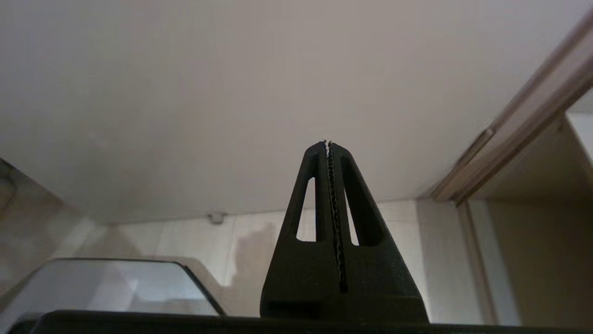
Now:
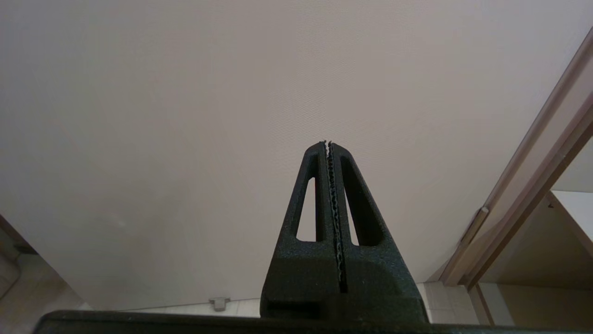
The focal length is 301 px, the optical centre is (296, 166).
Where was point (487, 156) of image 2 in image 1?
[506, 74]
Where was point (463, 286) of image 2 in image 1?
[453, 202]
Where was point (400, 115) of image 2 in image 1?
[414, 23]
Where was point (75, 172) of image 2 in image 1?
[31, 92]
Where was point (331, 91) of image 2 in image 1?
out of view
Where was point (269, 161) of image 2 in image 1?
[257, 78]
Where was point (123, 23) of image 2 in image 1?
out of view
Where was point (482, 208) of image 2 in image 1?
[487, 129]
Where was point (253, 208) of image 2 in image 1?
[242, 130]
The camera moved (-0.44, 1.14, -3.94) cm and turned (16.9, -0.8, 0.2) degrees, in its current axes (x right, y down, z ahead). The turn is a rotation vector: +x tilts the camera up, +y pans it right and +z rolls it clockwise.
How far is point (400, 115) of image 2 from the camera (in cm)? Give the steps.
Match in image 1: (414, 23)
Lens distortion: small
Without the rotation = (414, 23) rotated by (-16.9, 0.8, -0.2) degrees = (408, 120)
Parallax in x = 408 - 400 = 8 px, too small to triangulate
Estimated depth ≈ 37.3 cm
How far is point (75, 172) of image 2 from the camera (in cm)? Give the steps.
Match in image 1: (31, 92)
Lens distortion: small
Without the rotation = (31, 92) rotated by (-16.9, 0.8, -0.2) degrees = (45, 183)
Parallax in x = 45 - 75 = -30 px
Pixels from centre = 45 - 296 = -251 px
Depth = (focal length · move right - pixels from centre · move ahead) / parallax = (301 · (-0.44) - (-251) · (-3.94)) / (-30) = (-132.44 - 988.94) / (-30) = -1121.38 / (-30) = 37.4 cm
